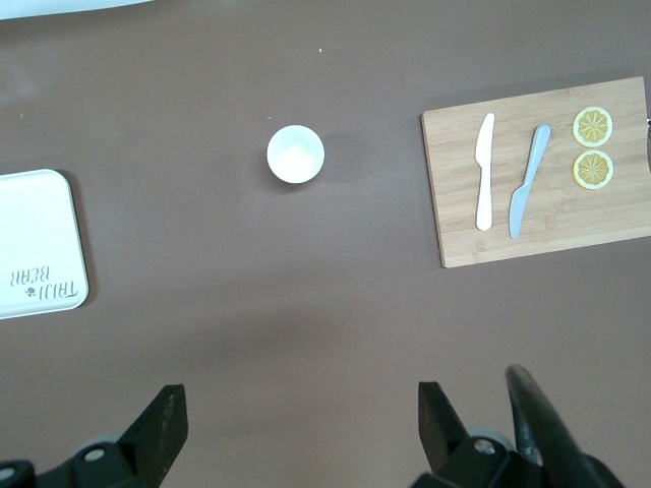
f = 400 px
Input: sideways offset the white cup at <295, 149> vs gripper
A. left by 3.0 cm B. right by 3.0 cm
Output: A
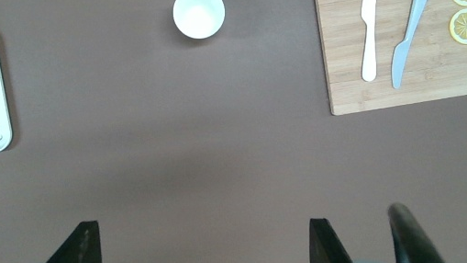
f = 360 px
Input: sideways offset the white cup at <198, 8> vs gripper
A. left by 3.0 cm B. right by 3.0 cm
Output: A
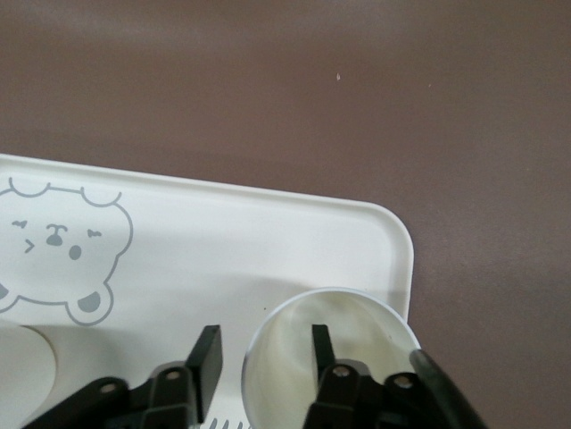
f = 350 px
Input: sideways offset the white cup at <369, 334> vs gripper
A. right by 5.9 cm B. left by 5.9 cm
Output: A
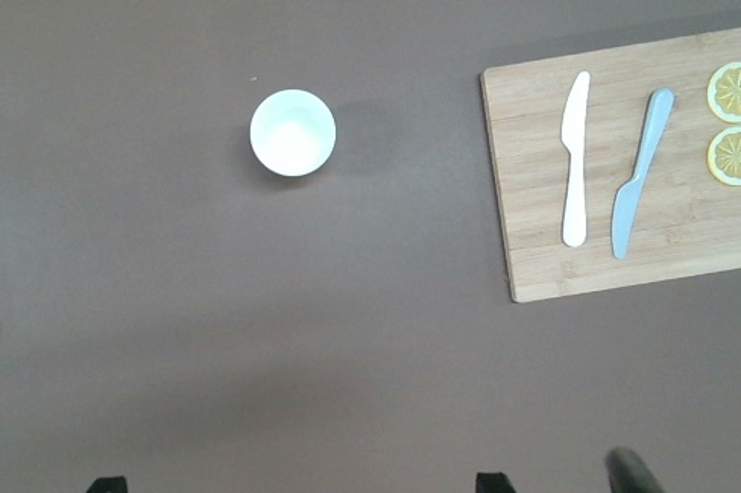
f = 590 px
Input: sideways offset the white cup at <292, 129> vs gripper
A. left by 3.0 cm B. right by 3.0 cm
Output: A
